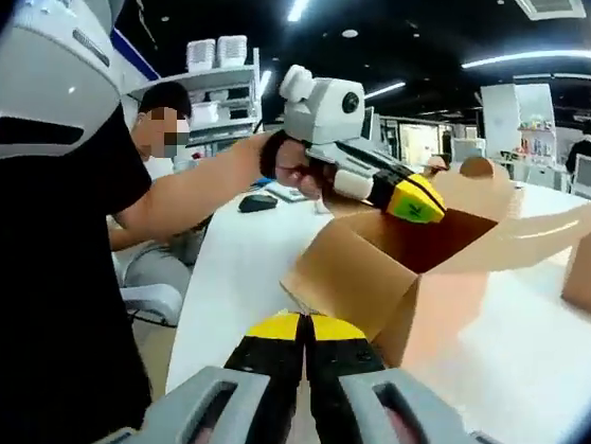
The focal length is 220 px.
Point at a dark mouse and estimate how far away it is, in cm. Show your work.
Location: (252, 202)
Endpoints: (239, 205), (277, 199)
Apparent span = sqrt((277 - 239)^2 + (205 - 199)^2) = 38 px
True span ≈ 9.9 cm
Distance from the camera = focal length * true span / apparent span = 220 * 9.9 / 38 = 57.3 cm
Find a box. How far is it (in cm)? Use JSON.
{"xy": [408, 282], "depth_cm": 9.6}
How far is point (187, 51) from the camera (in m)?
1.609
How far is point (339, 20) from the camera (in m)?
2.141
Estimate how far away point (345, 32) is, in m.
2.441
